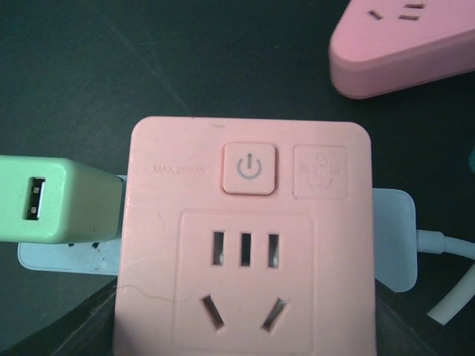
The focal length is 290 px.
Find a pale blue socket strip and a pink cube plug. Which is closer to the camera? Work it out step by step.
Pale blue socket strip: at (392, 237), depth ~ 12.2 cm
Pink cube plug: at (245, 237), depth ~ 6.8 cm
Comparison: 6.8 < 12.2
Answer: pink cube plug
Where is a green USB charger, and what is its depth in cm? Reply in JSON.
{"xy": [59, 200], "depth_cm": 8.6}
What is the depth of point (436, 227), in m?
0.15
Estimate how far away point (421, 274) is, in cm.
14.4
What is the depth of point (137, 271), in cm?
6.7
